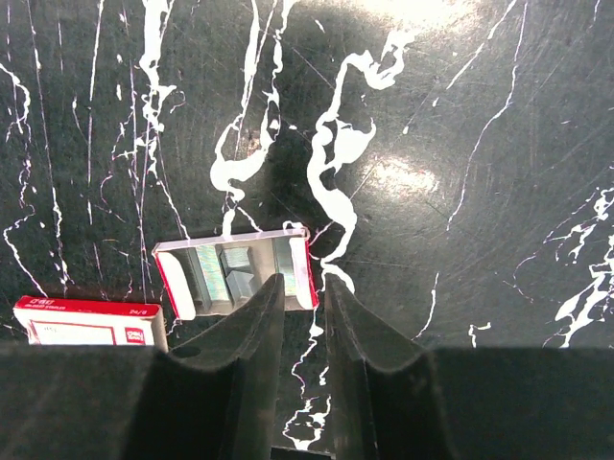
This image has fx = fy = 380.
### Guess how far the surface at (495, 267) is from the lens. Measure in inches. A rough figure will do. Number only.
7

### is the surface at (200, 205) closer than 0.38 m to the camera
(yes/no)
Yes

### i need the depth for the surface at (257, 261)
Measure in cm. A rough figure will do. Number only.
17

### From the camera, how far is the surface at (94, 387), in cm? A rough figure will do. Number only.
3

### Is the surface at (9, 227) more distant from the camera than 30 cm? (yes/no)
No

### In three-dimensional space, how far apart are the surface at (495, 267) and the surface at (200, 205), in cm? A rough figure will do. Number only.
14

